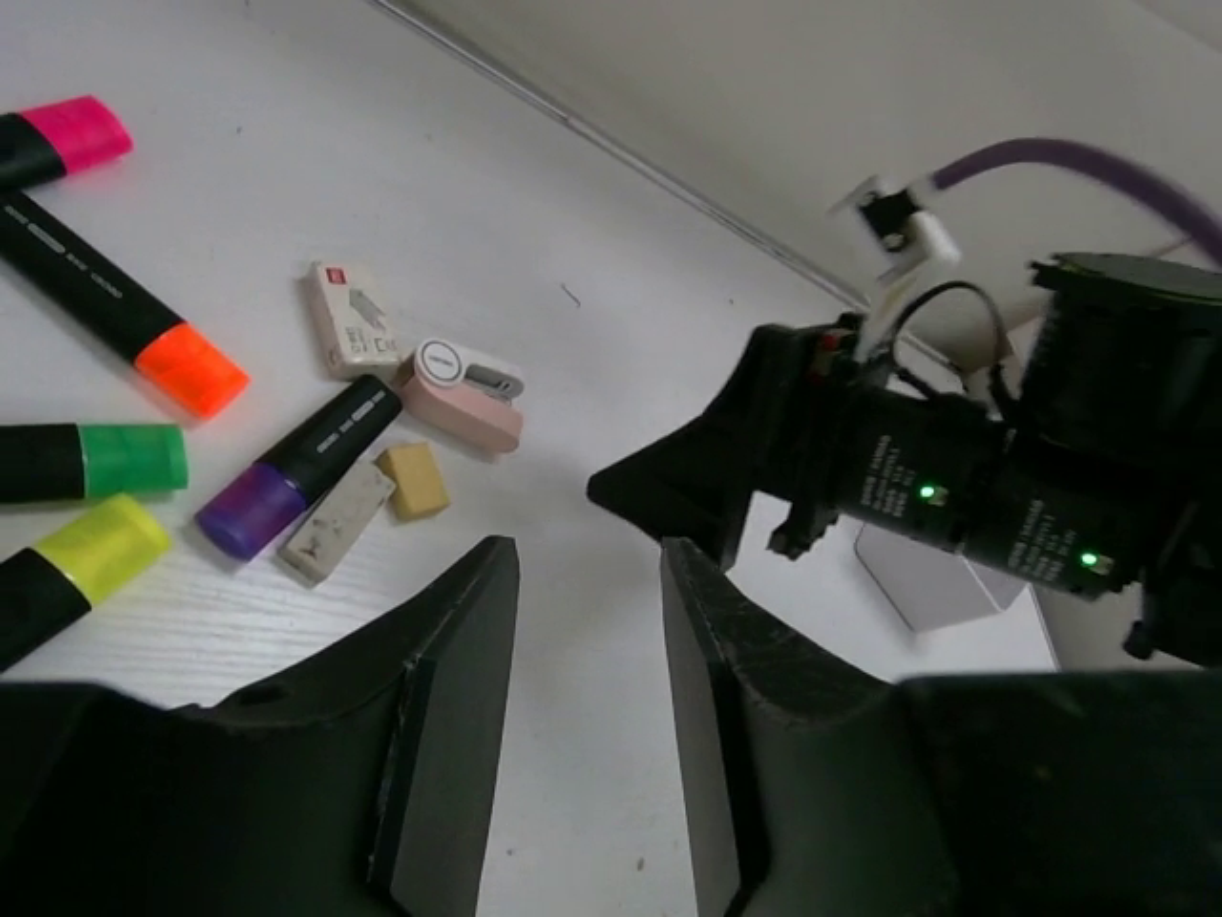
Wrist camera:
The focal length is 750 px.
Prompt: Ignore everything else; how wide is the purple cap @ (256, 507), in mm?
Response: 35 mm

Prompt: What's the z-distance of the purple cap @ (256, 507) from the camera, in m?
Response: 0.278 m

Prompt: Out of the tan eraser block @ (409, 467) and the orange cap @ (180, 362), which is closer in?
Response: The orange cap

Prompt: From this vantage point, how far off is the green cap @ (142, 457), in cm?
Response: 25.8 cm

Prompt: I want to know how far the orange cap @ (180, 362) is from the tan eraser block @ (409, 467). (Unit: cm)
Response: 9.9 cm

